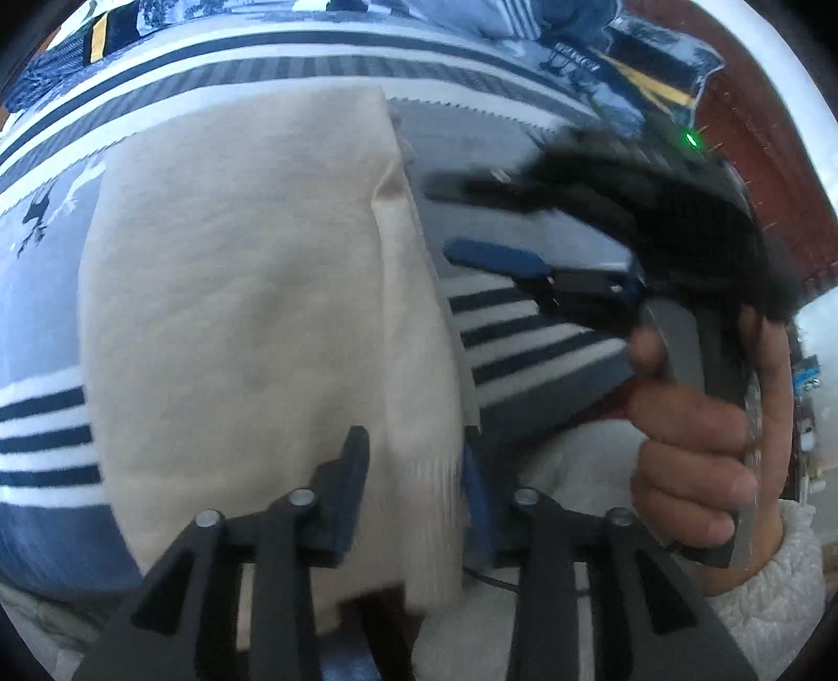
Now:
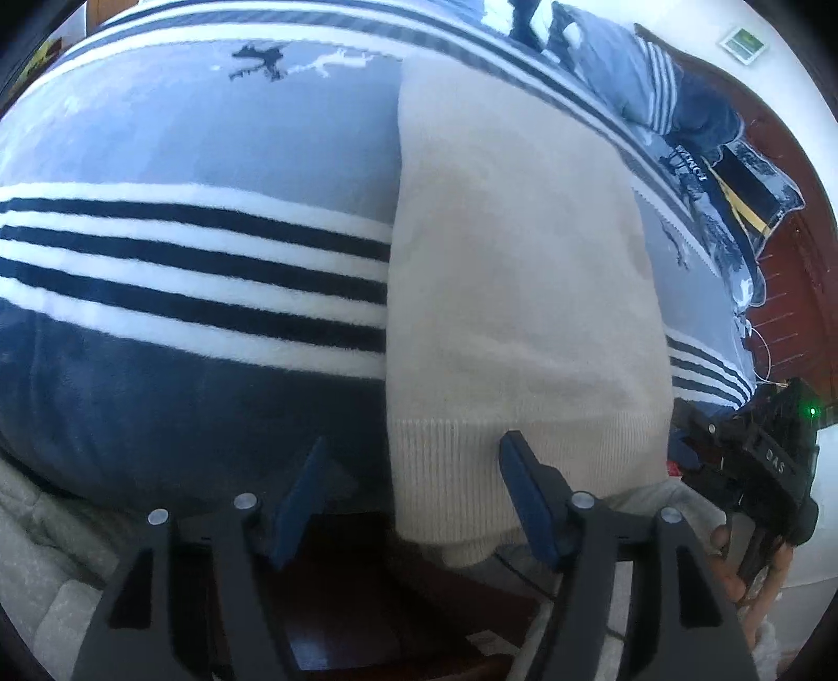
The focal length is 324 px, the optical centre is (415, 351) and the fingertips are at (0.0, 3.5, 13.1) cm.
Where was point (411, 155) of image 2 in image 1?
[86, 287]
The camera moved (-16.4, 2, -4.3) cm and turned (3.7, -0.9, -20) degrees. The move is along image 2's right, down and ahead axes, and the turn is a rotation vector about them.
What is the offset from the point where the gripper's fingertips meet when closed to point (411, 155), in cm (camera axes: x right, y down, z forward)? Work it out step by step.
Same point in image 1: (86, 287)
Lens distortion: too large to triangulate
Estimated depth ~ 15.8 cm
Right of the camera ~ -0.2 cm
Down from the camera ~ -11.0 cm
From the fingertips = (right, down, depth) - fingertips = (-0.2, -11.0, 15.8) - (0.0, 3.5, 13.1) = (-0.2, -14.5, 2.7) cm
Is that point where the fingertips would close? no
